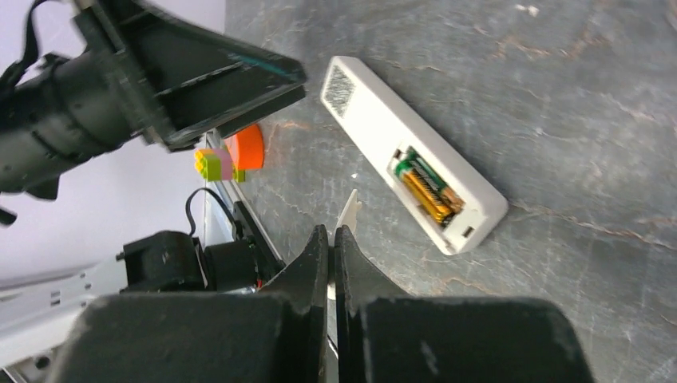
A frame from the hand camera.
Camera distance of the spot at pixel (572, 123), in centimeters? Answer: Its depth is about 13.3 centimeters.
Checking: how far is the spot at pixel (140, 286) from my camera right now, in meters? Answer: It's 0.355 meters away.
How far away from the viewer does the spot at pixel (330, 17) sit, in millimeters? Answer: 265 millimeters, roughly.
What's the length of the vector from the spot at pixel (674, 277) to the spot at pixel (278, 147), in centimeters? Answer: About 32.6 centimeters apart.
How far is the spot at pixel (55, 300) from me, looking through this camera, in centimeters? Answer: Its depth is about 34.2 centimeters.
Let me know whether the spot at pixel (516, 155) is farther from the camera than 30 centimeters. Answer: no
